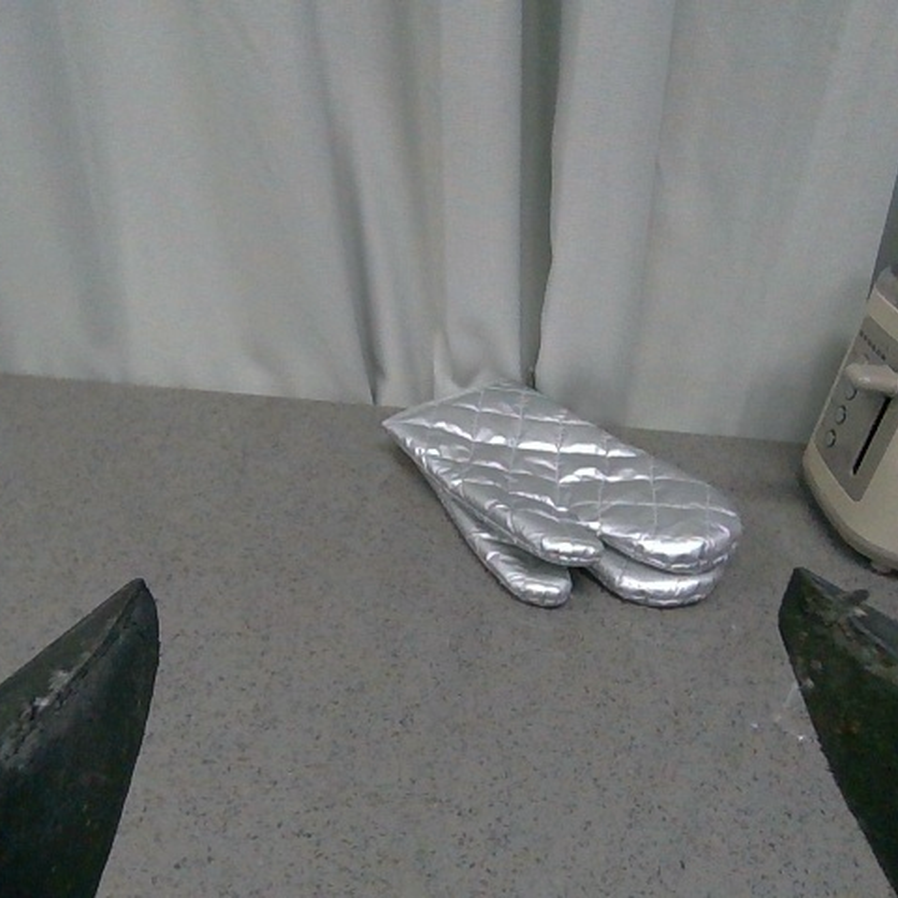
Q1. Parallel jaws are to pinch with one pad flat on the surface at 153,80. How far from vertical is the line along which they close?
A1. Approximately 89°.

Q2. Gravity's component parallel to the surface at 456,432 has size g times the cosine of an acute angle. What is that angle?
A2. Approximately 82°.

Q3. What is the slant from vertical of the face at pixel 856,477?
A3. Approximately 0°.

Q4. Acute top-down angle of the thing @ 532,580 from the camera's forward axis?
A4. Approximately 45°.

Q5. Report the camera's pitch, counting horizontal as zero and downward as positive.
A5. Approximately 32°.

